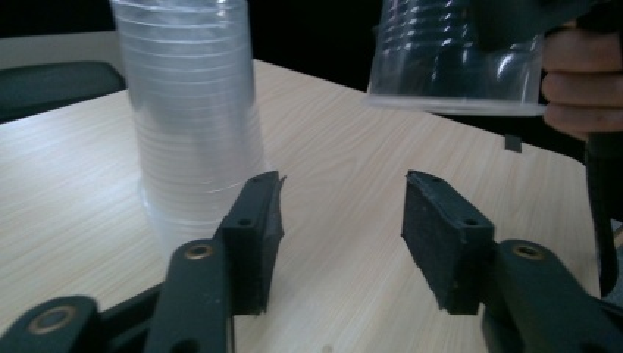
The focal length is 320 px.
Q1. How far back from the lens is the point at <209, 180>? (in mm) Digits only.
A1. 141

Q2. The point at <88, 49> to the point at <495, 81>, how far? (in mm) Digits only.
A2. 1398

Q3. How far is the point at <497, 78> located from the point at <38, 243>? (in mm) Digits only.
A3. 313

